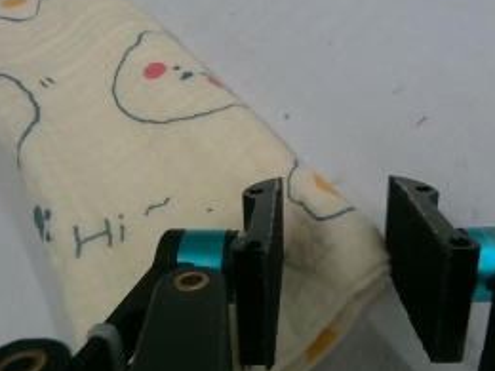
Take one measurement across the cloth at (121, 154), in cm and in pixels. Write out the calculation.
Actual span ≈ 7.4 cm
Edges: (42, 239), (204, 67)
Span in pixels = √((204 − 42)² + (239 − 67)²) = 236 px
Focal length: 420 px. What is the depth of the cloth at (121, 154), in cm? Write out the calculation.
Distance from the camera = focal length × actual span / span in pixels = 420 × 7.4 / 236 = 13.2 cm
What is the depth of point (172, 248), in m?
0.078
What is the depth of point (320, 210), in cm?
10.1
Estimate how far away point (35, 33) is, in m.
0.170
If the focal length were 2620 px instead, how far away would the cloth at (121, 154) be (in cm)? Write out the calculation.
Distance from the camera = focal length × actual span / span in pixels = 2620 × 7.4 / 236 = 82.2 cm
